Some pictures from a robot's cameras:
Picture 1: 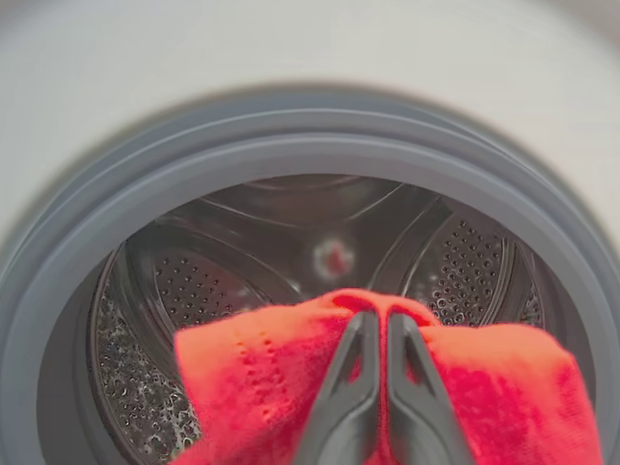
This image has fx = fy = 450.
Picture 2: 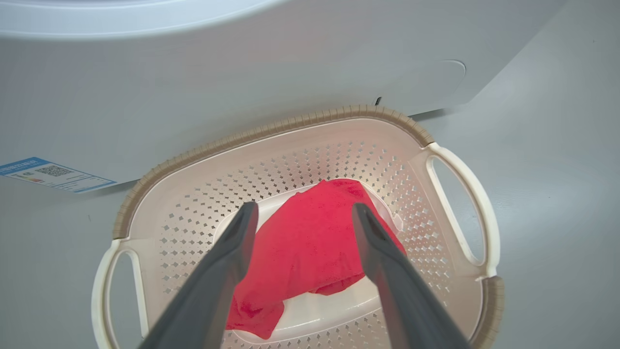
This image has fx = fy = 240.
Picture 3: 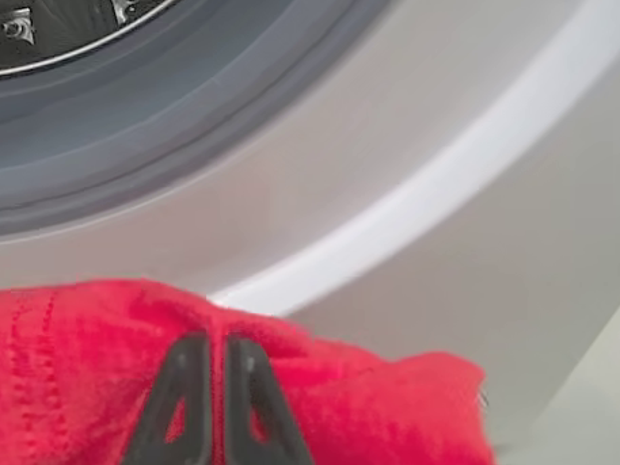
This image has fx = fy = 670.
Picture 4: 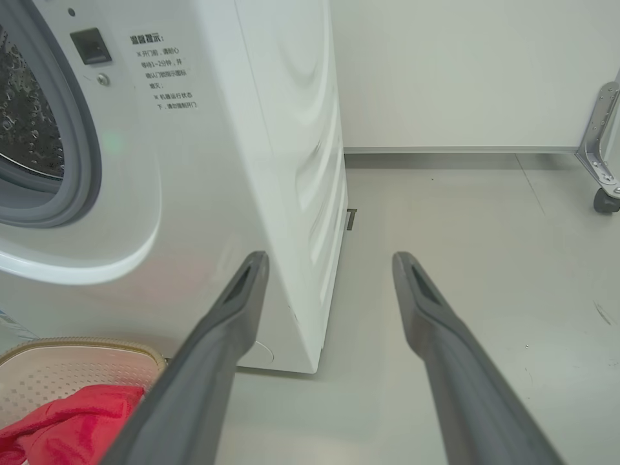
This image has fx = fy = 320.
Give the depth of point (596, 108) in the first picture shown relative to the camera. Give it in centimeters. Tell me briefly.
16.5 centimeters.
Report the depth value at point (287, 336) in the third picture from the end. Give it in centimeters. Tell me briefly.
About 27.4 centimeters.
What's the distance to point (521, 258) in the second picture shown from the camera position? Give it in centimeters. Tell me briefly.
Roughly 35.3 centimeters from the viewpoint.
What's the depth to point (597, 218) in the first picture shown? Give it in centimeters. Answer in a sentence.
I'd say 17.9 centimeters.
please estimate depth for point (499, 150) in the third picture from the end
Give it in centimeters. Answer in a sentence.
Point (499, 150) in the third picture from the end sits about 39.4 centimeters away.
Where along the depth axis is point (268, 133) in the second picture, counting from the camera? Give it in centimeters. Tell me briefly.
20.9 centimeters, roughly.
